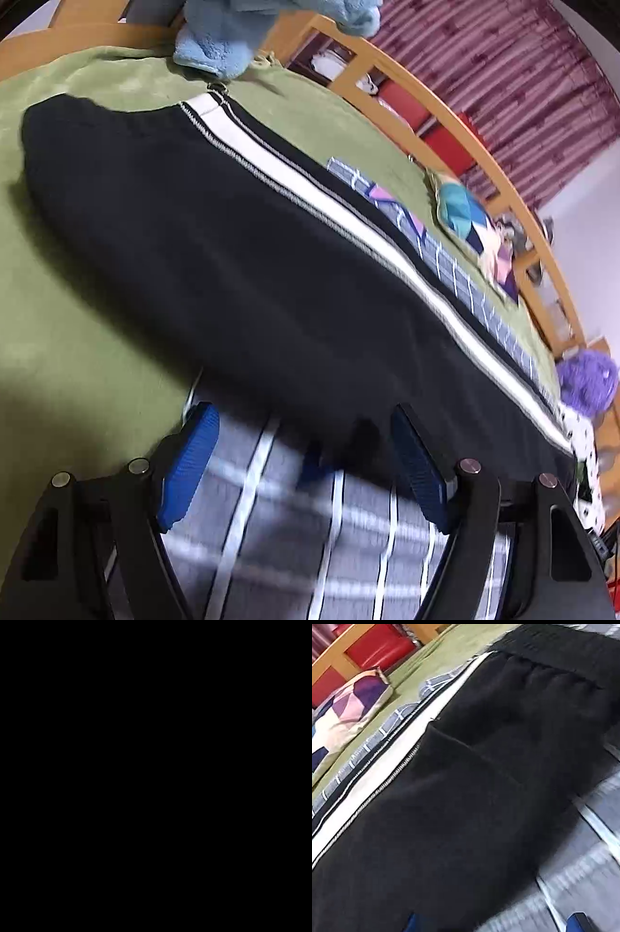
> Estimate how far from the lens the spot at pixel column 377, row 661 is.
62.0 inches
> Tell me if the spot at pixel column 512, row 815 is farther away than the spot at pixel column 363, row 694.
no
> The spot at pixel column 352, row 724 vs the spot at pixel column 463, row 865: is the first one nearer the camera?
no
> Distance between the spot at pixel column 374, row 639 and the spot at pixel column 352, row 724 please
59.1 inches
